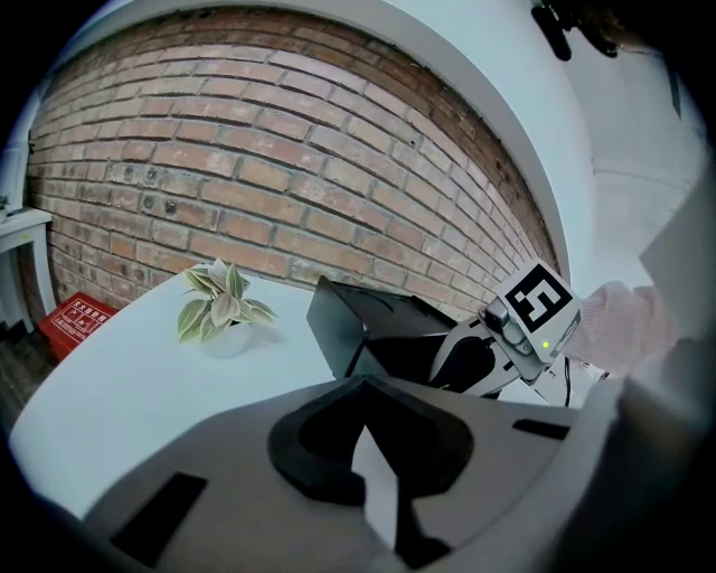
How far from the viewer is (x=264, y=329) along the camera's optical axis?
213 mm

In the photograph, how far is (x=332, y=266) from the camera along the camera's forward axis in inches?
15.55

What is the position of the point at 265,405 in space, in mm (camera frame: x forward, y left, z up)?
(60, 42, -53)

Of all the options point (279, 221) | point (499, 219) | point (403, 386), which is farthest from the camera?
point (499, 219)

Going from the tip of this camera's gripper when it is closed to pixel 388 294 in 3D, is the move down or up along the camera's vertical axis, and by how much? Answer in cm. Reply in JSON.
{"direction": "up", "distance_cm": 3.8}

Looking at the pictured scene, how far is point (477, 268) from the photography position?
556mm

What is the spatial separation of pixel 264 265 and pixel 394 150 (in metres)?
0.406

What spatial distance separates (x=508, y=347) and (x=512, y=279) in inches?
2.92

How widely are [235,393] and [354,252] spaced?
1.142ft

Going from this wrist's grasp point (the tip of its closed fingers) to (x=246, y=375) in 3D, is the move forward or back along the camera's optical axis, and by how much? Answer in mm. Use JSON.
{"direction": "forward", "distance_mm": 30}

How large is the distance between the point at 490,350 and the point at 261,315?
0.250 metres

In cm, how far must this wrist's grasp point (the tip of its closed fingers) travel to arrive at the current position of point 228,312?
11.8

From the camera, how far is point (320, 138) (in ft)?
0.927

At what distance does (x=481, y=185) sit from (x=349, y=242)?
49.1 centimetres

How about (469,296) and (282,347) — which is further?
(469,296)

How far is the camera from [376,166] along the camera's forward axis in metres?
0.338

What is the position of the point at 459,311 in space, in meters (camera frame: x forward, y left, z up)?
(0.608, -0.395, -0.096)

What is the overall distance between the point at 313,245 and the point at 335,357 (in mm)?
259

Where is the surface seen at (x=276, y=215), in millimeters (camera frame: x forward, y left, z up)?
(318, 173, 151)

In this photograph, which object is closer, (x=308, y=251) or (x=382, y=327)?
(x=382, y=327)

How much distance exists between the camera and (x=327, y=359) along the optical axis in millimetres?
205

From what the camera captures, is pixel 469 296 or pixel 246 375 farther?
pixel 469 296

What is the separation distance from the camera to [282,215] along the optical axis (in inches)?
12.63

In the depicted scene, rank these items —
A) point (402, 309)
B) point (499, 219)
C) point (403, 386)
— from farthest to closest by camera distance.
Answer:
point (499, 219)
point (402, 309)
point (403, 386)

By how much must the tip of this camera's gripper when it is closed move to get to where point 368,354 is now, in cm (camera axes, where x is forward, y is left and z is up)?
(4.1, -0.1, -0.9)

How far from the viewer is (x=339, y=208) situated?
0.352 meters

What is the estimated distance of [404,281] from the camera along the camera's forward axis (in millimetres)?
473
